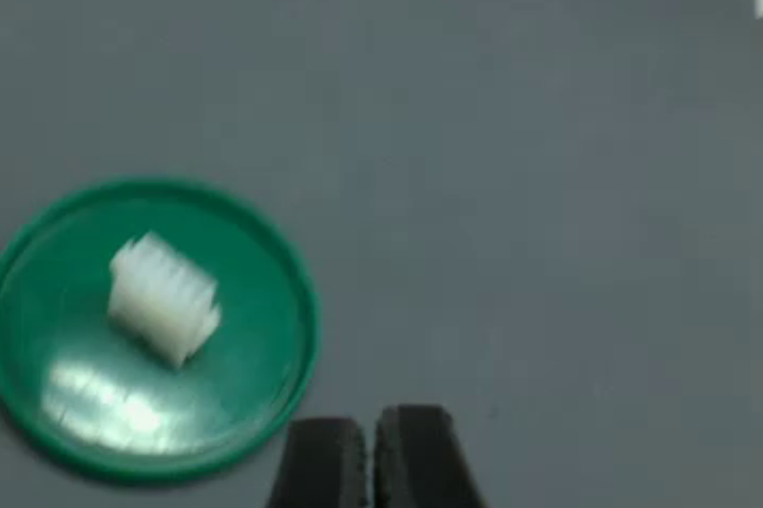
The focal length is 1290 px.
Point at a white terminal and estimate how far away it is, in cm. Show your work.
Pixel: (165, 306)
Edges: (112, 258), (210, 336)
Size in pixels = √((210 − 112)² + (336 − 258)²) = 125 px
Physical size ≈ 3.3 cm
Depth = focal length × physical size ÷ size in pixels = 1290 × 3.3 ÷ 125 = 34.1 cm
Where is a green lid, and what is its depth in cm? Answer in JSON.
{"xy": [80, 385], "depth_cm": 32.8}
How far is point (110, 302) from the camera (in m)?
0.34
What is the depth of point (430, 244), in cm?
37.6
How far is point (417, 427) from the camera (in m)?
0.11
